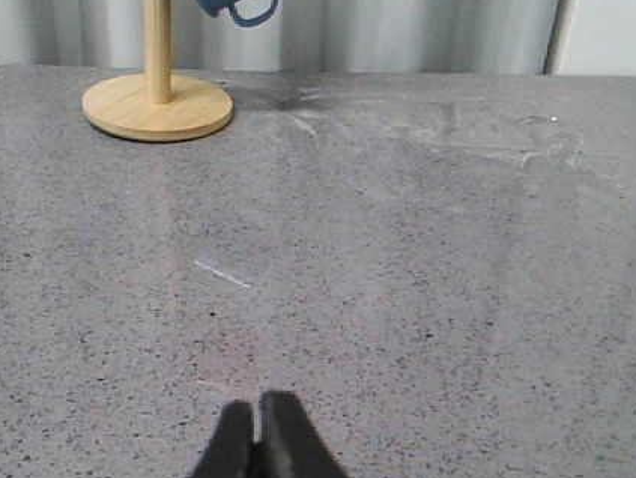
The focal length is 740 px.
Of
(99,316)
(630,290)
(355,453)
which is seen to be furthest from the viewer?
(630,290)

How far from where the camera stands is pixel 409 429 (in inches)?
12.97

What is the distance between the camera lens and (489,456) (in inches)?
12.59

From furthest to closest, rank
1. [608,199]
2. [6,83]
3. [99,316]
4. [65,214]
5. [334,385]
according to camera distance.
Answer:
1. [6,83]
2. [608,199]
3. [65,214]
4. [99,316]
5. [334,385]

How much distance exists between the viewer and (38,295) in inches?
15.42

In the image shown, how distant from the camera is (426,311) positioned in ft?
1.34

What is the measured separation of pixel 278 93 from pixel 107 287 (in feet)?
1.11

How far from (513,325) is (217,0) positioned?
0.32 m

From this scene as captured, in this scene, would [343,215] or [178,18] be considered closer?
[343,215]

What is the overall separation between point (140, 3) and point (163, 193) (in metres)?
0.28

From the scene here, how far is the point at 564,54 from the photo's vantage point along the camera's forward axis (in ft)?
2.52

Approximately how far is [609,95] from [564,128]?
110 mm

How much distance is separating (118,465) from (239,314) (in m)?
0.12

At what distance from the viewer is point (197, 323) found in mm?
381

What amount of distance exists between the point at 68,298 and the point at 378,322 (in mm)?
167

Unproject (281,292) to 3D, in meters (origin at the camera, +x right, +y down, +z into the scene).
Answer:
(-0.020, 0.030, 0.413)

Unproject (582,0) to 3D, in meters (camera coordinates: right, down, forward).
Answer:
(0.251, -0.227, 0.743)

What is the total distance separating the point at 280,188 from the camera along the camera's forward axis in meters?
0.52

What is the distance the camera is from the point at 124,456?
0.30 metres

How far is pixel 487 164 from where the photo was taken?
582 mm

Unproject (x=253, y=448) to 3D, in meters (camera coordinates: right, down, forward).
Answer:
(-0.008, 0.027, 0.094)

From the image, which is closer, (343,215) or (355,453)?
(355,453)

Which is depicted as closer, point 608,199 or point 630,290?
point 630,290
